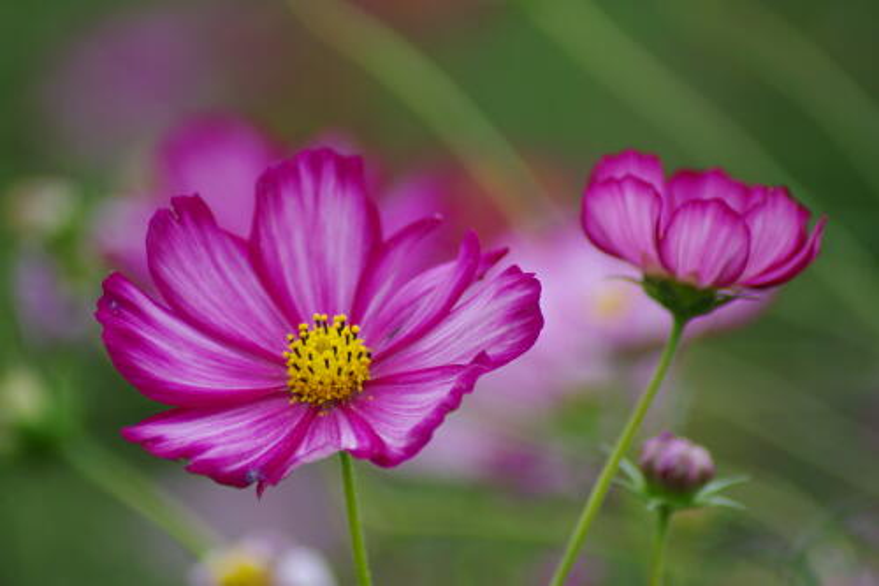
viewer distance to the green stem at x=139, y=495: 40.7 centimetres
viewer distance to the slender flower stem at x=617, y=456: 26.9 centimetres
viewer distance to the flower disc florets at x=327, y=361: 30.2 centimetres
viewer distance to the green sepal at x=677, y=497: 29.1 centimetres
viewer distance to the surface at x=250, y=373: 30.9 centimetres
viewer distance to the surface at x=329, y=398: 30.2 centimetres
